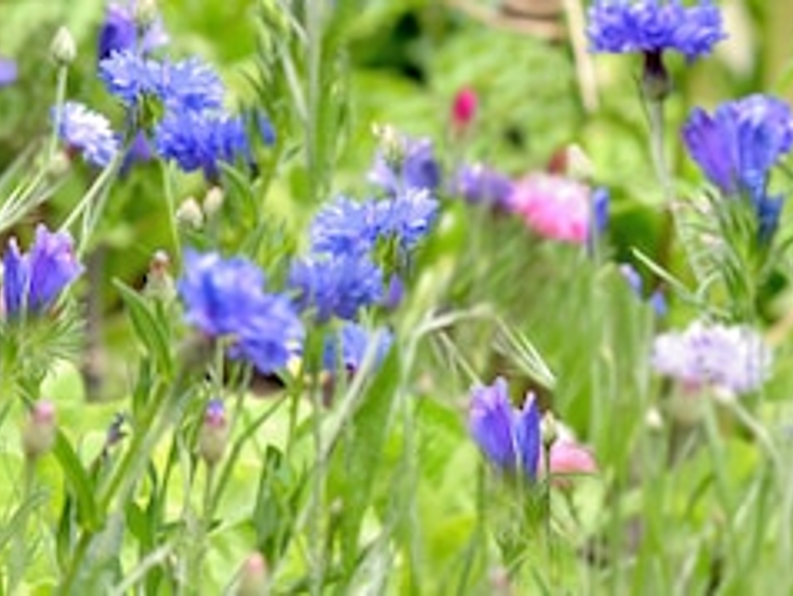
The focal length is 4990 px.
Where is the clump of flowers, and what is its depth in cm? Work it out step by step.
Position in the image: (238, 311)
Endpoints: (184, 261), (291, 357)
Span in the image = √((291 - 184)² + (357 - 261)²) = 144 px
Real span ≈ 4.2 cm
Distance from the camera = focal length × real span / span in the image = 4990 × 4.2 / 144 = 145.5 cm
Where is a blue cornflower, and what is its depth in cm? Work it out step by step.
Position in the image: (744, 151)
Endpoints: (728, 104), (771, 234)
Span in the image = √((771 - 728)² + (234 - 104)²) = 137 px
Real span ≈ 4.6 cm
Distance from the camera = focal length × real span / span in the image = 4990 × 4.6 / 137 = 167.5 cm
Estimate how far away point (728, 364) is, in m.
1.419
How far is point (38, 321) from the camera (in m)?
1.601
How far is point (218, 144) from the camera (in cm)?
174.2
